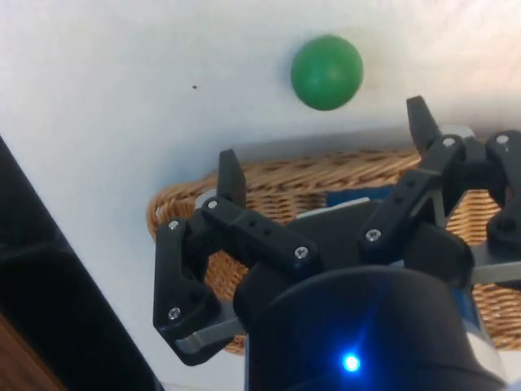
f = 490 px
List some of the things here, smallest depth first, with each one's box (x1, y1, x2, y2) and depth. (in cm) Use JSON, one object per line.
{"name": "green ball", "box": [291, 35, 363, 111], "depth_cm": 28.7}
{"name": "brown wicker basket", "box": [147, 152, 521, 354], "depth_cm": 31.8}
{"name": "blue object", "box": [326, 185, 394, 207], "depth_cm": 35.7}

